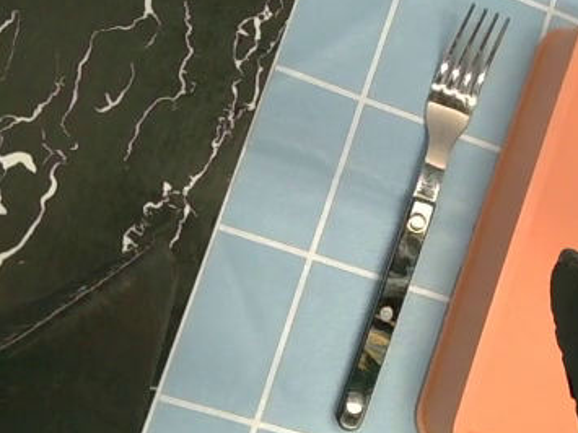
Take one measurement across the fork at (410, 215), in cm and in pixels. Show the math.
Physical size: about 20.8 cm
Edges: (337, 416), (485, 11)
Size in pixels = sqrt((485 - 337)^2 + (416 - 11)^2) = 431 px
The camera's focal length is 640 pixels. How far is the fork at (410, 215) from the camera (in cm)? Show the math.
Depth = focal length * physical size / size in pixels = 640 * 20.8 / 431 = 30.9 cm
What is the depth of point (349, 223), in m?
0.312
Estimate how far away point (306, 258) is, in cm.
30.7
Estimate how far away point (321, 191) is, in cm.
31.1
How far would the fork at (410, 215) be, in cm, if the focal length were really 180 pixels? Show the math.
Depth = focal length * physical size / size in pixels = 180 * 20.8 / 431 = 8.7 cm
